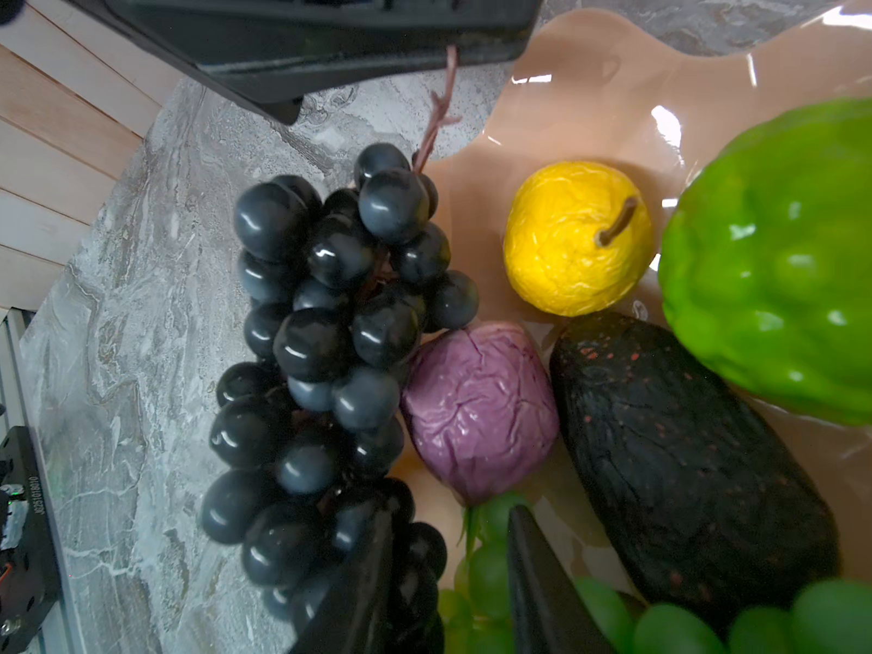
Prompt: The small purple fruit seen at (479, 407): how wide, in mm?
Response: About 45 mm

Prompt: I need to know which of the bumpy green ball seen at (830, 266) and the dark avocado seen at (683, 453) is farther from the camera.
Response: The dark avocado

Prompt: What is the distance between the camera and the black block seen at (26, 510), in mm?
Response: About 314 mm

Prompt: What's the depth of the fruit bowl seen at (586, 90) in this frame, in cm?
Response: About 13.5 cm

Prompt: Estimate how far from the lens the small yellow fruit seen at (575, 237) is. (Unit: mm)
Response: About 108 mm

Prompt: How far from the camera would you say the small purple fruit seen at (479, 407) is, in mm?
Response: About 106 mm

